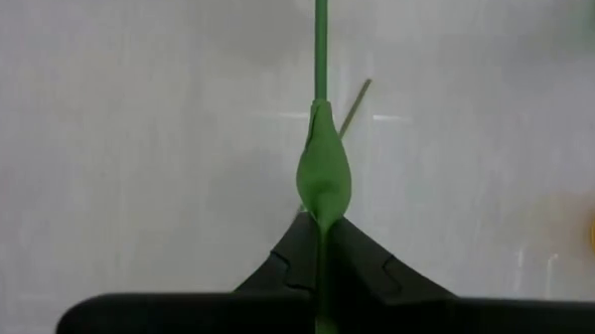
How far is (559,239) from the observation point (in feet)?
1.016

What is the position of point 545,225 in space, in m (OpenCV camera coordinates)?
(0.234, 0.056, 0.308)

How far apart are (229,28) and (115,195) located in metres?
0.170

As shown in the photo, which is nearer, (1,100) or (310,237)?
(310,237)

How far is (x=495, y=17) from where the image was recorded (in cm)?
29.7

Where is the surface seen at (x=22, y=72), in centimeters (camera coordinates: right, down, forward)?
(-22.2, -7.6, 25.7)

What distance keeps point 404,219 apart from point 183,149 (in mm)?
203

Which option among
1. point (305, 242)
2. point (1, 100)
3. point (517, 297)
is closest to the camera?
point (305, 242)

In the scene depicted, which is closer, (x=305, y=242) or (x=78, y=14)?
(x=305, y=242)

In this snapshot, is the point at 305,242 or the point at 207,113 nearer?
the point at 305,242

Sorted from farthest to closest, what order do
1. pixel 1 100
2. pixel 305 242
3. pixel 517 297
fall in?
1. pixel 517 297
2. pixel 1 100
3. pixel 305 242

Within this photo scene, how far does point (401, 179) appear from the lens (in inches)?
11.54

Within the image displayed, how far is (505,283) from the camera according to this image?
30.6cm

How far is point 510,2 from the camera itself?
29.8 cm

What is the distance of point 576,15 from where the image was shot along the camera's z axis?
1.001ft

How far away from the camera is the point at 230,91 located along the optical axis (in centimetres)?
27.5

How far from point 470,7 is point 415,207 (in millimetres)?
188

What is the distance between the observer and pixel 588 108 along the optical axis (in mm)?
309

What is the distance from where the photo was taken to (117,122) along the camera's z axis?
10.49 inches

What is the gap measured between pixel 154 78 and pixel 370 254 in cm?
25.4

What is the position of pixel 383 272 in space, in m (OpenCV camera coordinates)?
(0.017, 0.021, 0.066)

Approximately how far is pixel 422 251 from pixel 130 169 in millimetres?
266

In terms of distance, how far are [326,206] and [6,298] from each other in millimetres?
310
